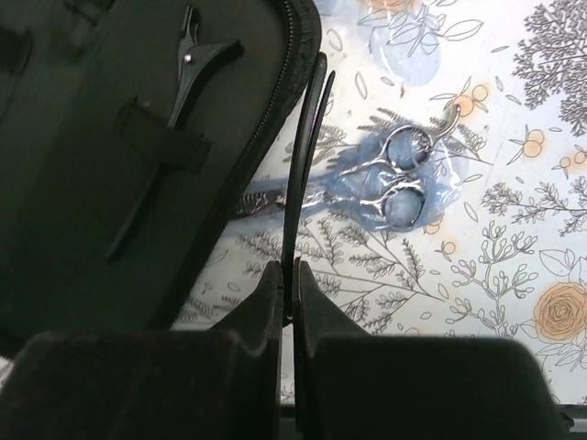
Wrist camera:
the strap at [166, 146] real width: 1.6 centimetres
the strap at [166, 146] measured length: 4.4 centimetres
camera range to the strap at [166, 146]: 16.3 centimetres
